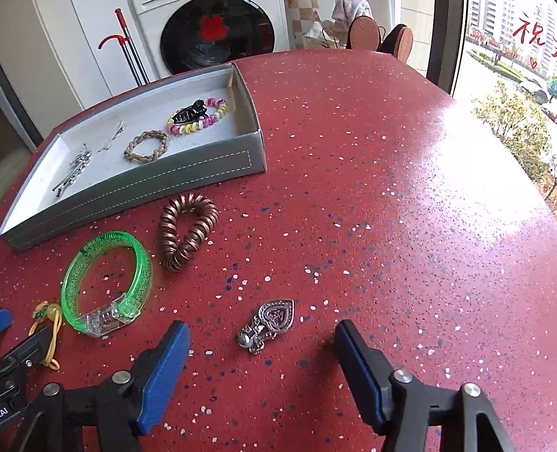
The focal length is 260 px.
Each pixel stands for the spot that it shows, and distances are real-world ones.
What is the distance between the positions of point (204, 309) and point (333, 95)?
0.897 feet

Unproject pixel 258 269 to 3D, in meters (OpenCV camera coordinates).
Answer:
(-0.011, 0.025, 0.148)

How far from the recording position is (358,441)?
8.6cm

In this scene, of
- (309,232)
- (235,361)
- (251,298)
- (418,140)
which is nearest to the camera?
(235,361)

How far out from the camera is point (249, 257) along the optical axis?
0.503 feet

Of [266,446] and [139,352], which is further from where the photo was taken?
[139,352]

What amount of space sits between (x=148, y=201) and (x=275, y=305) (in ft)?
0.444

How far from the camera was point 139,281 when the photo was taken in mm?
134

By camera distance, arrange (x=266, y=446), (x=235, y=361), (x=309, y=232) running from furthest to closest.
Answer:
(x=309, y=232)
(x=235, y=361)
(x=266, y=446)

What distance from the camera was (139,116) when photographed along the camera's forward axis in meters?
0.300

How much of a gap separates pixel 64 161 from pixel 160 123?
0.169 metres

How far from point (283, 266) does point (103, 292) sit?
12.5 cm

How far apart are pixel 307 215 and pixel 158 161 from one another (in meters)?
0.110

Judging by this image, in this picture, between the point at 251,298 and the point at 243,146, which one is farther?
the point at 243,146

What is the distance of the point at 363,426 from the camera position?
91mm

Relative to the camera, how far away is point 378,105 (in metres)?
0.262

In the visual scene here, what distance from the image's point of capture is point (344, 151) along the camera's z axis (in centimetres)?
20.9

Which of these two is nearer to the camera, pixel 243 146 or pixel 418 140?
pixel 243 146

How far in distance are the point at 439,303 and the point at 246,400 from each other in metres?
0.117

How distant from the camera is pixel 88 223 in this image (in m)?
0.187

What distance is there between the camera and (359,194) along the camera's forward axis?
0.178 m

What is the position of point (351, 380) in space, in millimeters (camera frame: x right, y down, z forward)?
(30, 59, 86)

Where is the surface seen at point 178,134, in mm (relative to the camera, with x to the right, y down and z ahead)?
(-102, -99, 246)
